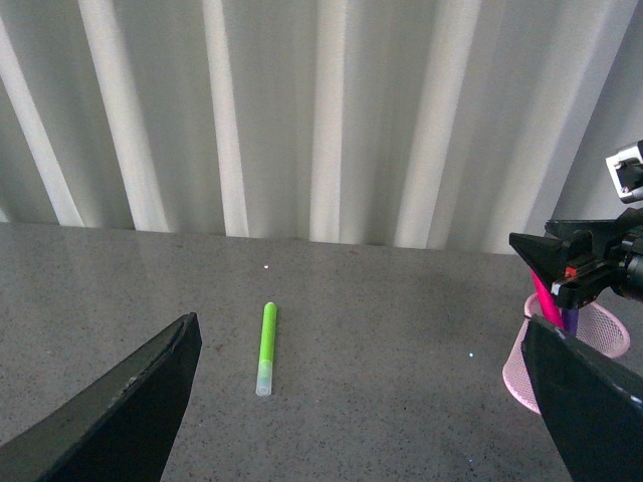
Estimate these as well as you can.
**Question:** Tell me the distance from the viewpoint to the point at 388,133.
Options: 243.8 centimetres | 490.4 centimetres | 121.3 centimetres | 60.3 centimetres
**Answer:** 60.3 centimetres

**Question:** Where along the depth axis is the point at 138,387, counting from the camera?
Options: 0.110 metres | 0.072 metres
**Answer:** 0.072 metres

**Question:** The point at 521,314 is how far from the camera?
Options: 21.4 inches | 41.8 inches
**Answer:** 21.4 inches

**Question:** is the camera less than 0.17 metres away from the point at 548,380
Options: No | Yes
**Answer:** Yes

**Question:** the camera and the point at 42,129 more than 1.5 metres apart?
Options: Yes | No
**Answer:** No

